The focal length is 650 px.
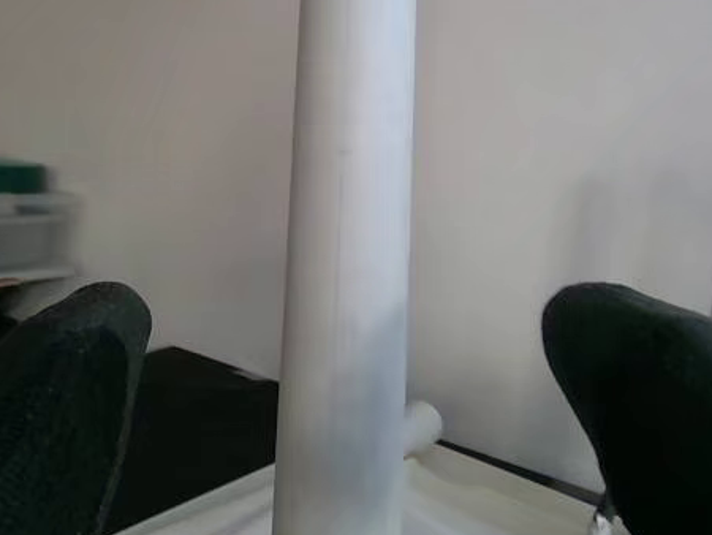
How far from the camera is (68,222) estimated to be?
943mm

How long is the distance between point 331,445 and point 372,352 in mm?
16

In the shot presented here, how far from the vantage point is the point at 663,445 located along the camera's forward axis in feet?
0.258

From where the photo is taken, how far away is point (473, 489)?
2.040 ft

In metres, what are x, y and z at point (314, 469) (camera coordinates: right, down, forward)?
(-0.007, 0.032, 0.105)

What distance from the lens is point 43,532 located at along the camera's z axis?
0.063 meters

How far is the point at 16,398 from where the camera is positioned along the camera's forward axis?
0.209ft

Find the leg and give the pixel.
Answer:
[350,163]

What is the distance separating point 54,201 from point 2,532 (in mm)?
970

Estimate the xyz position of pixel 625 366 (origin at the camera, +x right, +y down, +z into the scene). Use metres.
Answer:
(0.033, 0.012, 0.083)

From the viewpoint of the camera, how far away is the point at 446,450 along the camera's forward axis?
0.668m

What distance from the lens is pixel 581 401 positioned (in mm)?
95

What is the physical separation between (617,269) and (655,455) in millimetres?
577

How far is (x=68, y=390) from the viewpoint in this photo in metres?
0.069
